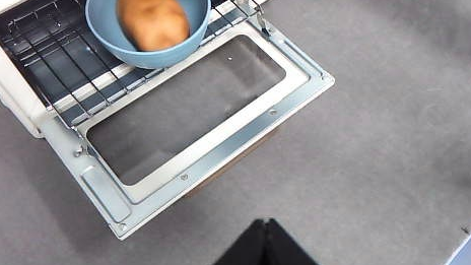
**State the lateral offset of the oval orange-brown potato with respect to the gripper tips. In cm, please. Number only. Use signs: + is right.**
-11.0

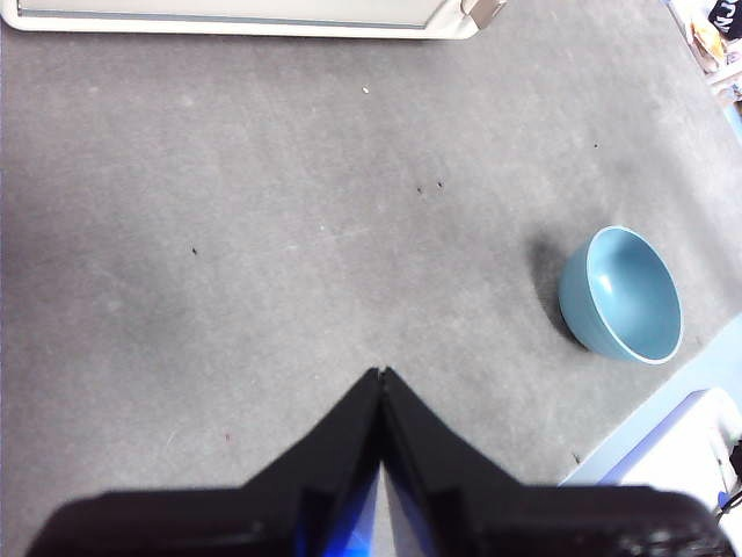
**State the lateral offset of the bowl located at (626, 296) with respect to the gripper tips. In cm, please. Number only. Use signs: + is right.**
23.2

